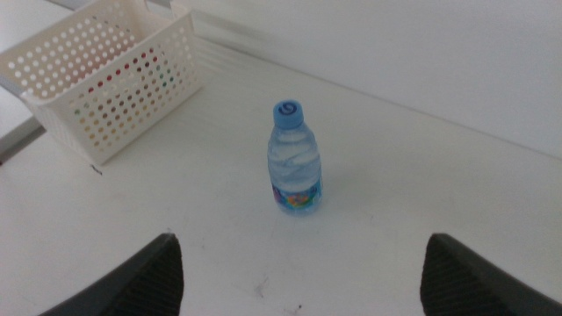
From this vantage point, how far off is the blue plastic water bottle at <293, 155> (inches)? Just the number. 17.2
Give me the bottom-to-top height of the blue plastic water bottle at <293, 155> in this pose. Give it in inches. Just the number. 7.1
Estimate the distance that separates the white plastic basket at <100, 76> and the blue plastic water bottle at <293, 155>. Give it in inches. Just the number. 11.2
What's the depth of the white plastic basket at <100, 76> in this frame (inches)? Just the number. 20.6
